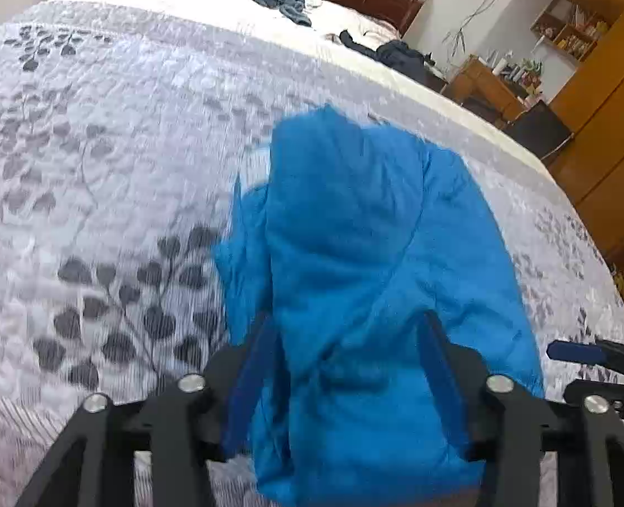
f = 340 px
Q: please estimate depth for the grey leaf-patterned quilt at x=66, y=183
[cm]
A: Around 22 centimeters
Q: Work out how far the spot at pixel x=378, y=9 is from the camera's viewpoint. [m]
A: Around 2.22 meters
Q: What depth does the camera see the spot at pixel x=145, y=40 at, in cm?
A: Around 39 centimeters
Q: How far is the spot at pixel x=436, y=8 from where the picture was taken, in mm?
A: Around 2243 millimeters
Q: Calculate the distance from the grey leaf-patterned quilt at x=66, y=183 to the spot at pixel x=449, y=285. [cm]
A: Around 30 centimeters
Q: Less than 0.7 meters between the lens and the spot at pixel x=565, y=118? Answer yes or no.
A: No
